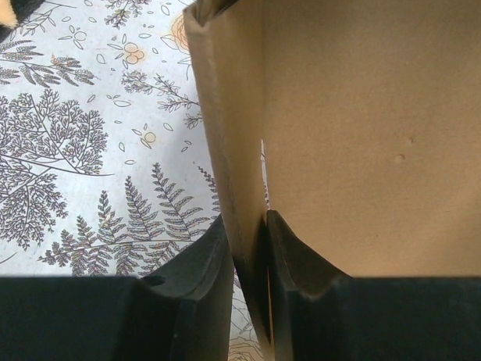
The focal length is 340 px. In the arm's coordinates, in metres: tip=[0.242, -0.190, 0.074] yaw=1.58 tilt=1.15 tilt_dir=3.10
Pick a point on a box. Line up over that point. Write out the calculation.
Box: at (404, 89)
Where the gripper would land: (252, 219)
Offset right in the picture ≈ 0.062 m
Offset up in the picture ≈ 0.053 m
Picture right, in the arm's axes = (cos(yaw), sin(yaw)) = (cos(1.58), sin(1.58)) = (-0.009, 1.000)
Picture up, in the arm's axes = (-sin(yaw), cos(yaw)) = (-1.000, -0.009)
Move = offset right × picture right + offset up × picture up = 0.062 × (-0.009, 1.000) + 0.053 × (-1.000, -0.009) = (-0.054, 0.062) m
Target = tip + move = (0.242, -0.190) + (-0.054, 0.062) = (0.188, -0.128) m
Distance to move = √((-0.054)² + 0.062²) = 0.082 m
Lined up before moving (within 0.02 m)? 0.082 ≥ 0.02, so no
